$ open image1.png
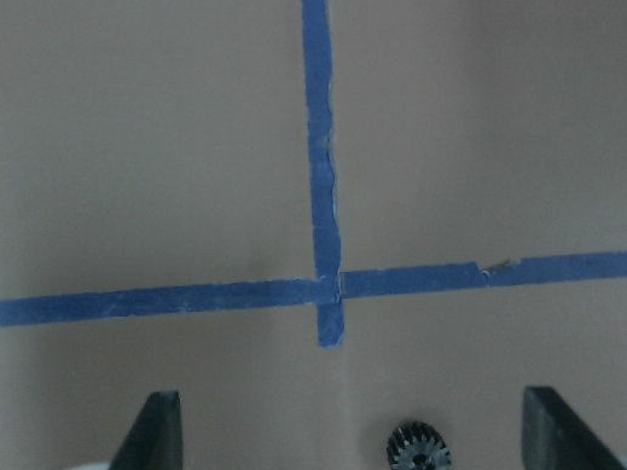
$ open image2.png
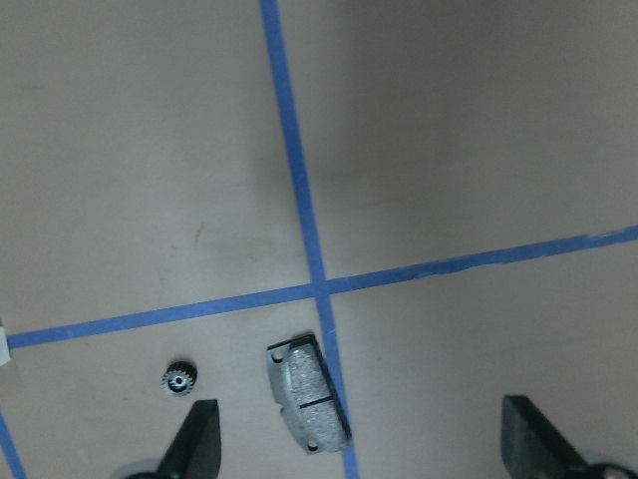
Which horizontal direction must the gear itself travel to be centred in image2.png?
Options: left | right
right
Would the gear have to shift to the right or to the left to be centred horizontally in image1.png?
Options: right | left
left
